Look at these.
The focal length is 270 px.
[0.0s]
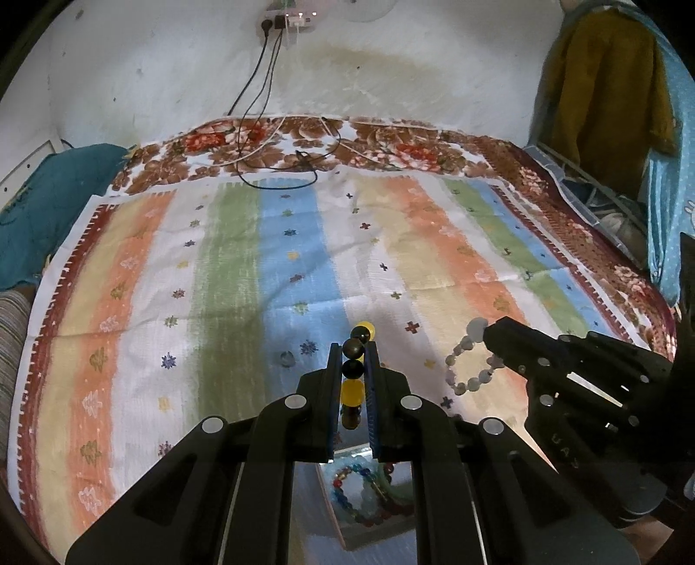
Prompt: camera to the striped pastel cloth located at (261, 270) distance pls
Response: ~401mm

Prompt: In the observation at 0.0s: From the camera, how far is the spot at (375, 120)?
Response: ~826mm

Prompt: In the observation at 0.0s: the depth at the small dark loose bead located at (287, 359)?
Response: ~311mm

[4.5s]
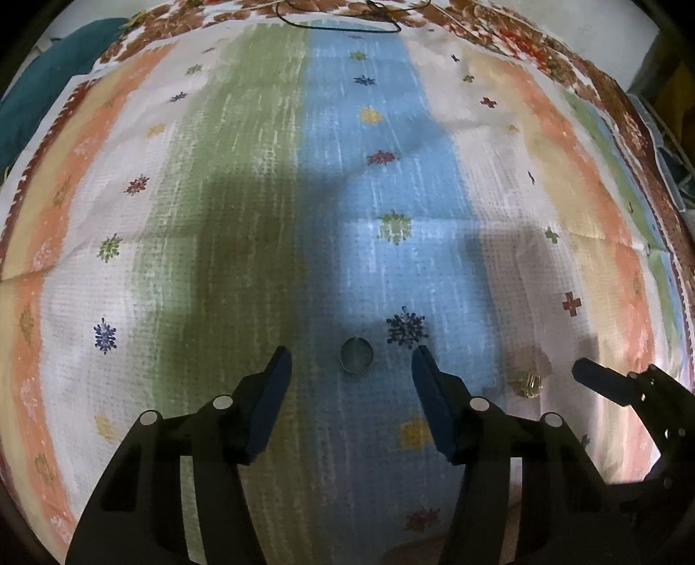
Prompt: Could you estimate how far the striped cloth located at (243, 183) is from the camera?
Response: ~154mm

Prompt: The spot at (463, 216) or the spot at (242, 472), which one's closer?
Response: the spot at (242, 472)

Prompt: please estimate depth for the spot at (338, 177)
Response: ~162mm

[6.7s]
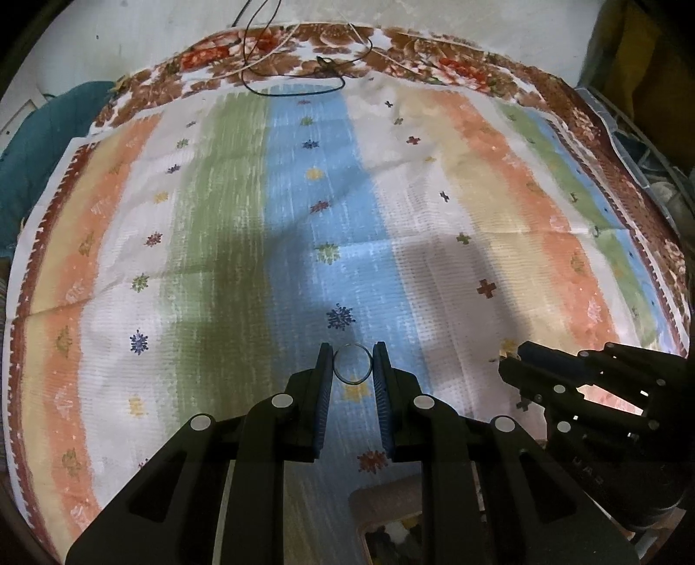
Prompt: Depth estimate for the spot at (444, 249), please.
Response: ~250mm

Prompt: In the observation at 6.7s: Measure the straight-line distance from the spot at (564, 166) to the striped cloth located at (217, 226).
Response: ~657mm

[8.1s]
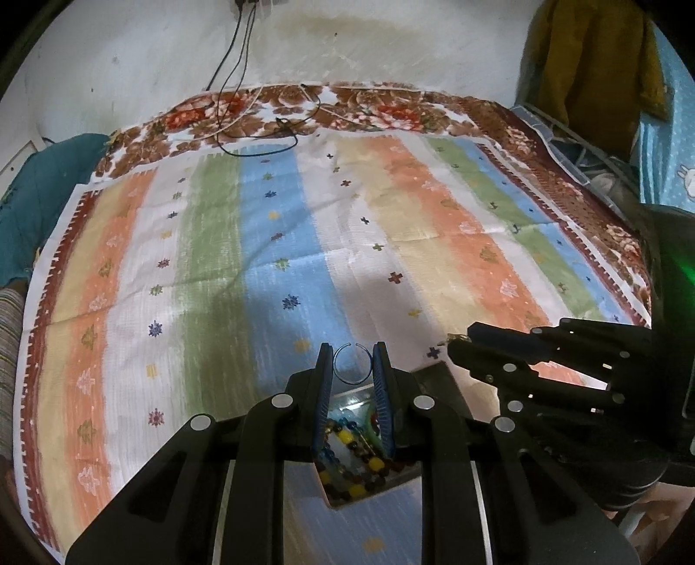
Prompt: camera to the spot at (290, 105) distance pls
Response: ~676mm

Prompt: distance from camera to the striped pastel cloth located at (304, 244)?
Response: ~380mm

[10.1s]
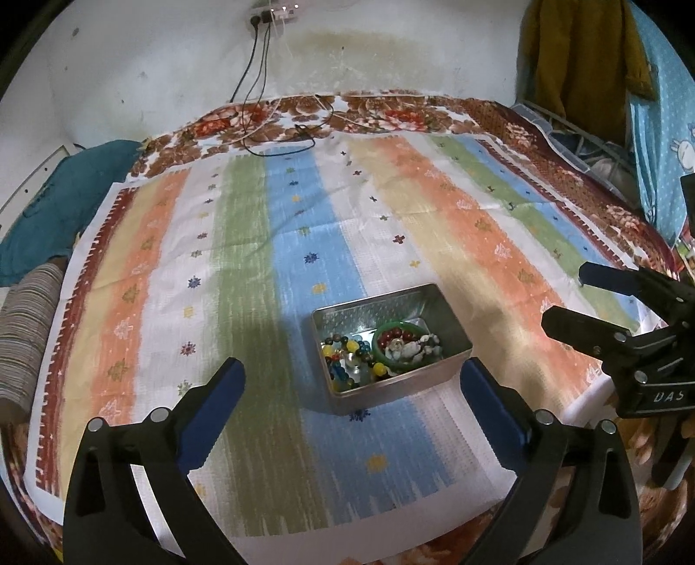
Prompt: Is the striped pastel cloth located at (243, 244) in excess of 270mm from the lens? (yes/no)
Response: yes

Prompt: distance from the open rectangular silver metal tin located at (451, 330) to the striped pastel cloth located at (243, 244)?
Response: ~343mm

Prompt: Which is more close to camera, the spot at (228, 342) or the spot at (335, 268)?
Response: the spot at (228, 342)

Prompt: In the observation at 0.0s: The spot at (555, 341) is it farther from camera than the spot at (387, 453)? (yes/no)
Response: yes

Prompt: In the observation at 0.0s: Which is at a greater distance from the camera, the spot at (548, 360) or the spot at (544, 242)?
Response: the spot at (544, 242)

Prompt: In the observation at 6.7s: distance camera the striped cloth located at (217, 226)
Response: ~242mm

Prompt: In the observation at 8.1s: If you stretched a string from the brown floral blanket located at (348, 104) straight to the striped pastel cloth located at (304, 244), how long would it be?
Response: ~604mm

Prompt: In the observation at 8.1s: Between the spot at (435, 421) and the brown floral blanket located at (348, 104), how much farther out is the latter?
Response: ~631mm

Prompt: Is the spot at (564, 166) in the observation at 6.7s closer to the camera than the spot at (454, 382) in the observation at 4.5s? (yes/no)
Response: no

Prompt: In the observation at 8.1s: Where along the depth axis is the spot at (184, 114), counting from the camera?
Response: ~598mm

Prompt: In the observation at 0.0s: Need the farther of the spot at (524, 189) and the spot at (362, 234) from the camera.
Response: the spot at (524, 189)

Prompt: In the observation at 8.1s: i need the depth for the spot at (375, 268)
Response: ~368mm

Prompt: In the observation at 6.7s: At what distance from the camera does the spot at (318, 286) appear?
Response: ~225mm

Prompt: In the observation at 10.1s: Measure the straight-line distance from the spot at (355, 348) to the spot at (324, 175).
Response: ~417mm

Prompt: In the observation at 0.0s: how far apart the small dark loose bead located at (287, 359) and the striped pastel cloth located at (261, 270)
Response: ~158mm

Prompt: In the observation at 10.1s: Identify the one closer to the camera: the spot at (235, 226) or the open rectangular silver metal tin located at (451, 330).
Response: the open rectangular silver metal tin located at (451, 330)

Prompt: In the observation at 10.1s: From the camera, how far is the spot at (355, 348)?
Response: ~289mm

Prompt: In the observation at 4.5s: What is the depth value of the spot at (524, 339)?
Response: ~145mm

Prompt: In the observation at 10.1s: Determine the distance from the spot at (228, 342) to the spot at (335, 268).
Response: ~182mm

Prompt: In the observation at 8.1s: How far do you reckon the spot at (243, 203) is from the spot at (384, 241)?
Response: ~256mm

